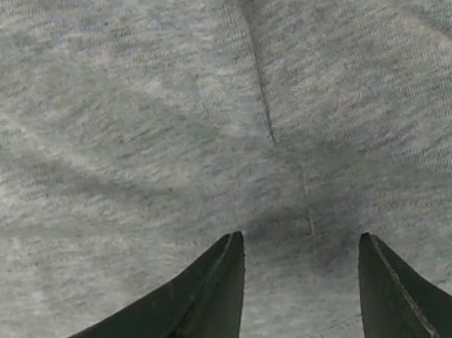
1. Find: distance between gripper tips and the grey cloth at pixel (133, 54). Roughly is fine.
~0.07 m
